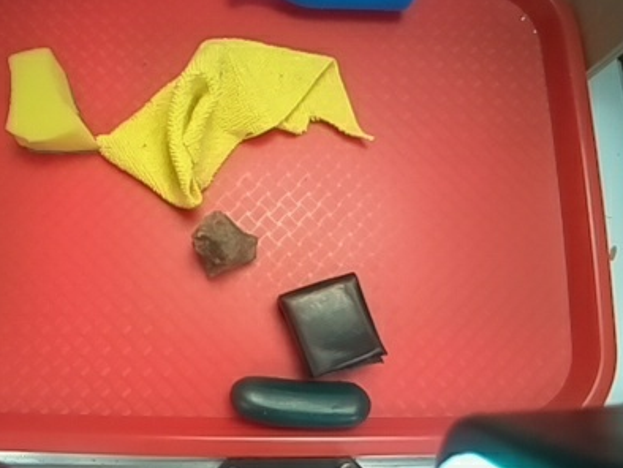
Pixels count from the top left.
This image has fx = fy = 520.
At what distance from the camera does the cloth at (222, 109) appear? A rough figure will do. The camera is 34 cm from the cloth at (222, 109).
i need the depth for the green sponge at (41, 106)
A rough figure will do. The green sponge at (41, 106) sits about 32 cm away.
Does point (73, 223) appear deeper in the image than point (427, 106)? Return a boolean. False
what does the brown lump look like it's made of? Stone, by the look of it
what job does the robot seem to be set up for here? Probably picking up objects
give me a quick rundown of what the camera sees A red textured tray holds a crumpled yellow cloth, a yellow sponge-like piece, a brown rocky lump, a black square packet and a dark green rounded object. Part of something blue shows at the top edge, and a dark blurry shape, possibly part of the gripper, is at the bottom right.
